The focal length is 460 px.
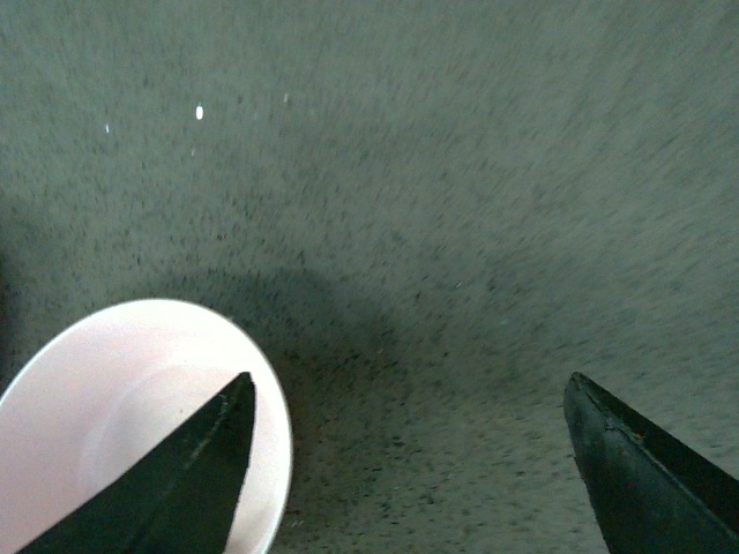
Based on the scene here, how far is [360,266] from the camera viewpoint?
0.738ft

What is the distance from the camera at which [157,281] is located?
0.234 meters

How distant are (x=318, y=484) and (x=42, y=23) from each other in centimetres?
36.0

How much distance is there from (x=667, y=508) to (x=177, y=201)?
0.818ft

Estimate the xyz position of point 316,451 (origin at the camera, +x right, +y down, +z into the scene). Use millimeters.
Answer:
(-23, 72, 196)

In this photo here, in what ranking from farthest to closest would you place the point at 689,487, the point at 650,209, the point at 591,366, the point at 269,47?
1. the point at 269,47
2. the point at 650,209
3. the point at 591,366
4. the point at 689,487

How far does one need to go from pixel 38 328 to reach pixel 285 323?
0.130 metres

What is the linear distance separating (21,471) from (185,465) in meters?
0.157

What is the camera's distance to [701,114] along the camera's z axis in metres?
0.237

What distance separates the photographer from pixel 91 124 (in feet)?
0.916

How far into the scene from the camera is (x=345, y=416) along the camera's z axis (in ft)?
0.656

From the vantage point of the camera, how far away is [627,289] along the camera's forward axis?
0.682 ft

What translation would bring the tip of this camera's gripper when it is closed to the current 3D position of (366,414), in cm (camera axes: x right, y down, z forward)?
(-0.9, 3.5, 9.9)

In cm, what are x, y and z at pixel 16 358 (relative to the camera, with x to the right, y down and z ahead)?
(-17.6, 3.8, 22.7)

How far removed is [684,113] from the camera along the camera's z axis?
239mm

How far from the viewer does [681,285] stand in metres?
0.206

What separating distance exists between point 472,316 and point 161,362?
0.142 meters

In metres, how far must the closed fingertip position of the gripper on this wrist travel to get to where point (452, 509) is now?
0.110

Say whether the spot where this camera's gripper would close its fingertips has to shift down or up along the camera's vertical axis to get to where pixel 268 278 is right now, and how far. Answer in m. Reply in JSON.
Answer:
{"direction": "up", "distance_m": 0.024}

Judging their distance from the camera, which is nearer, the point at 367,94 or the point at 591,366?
the point at 591,366

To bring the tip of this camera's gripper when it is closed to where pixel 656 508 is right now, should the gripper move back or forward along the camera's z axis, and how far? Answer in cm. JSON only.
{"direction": "back", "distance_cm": 2.8}

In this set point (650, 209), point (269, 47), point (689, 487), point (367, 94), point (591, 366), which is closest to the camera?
point (689, 487)

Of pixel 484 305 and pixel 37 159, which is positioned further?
pixel 37 159

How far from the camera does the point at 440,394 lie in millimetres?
199

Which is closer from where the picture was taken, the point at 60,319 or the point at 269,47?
the point at 60,319

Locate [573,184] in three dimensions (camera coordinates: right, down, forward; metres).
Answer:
(0.102, -0.050, 0.230)

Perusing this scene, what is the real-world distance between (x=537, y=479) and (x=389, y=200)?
0.474 ft
